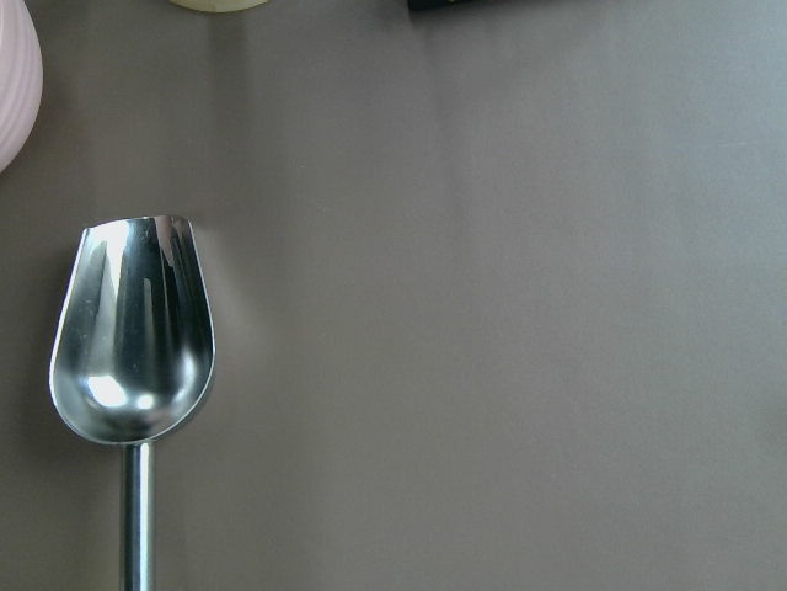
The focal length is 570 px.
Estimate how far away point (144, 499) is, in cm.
32.7
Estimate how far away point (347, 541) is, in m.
0.36
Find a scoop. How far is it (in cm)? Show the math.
Position in the image: (135, 345)
Edges: (50, 381), (193, 412)
Size in pixels = √((193 - 50)² + (412 - 381)²) = 146 px
Real size ≈ 8.6 cm
Depth = focal length · real size / size in pixels = 570 · 8.6 / 146 = 33.6 cm
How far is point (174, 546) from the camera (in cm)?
36.4
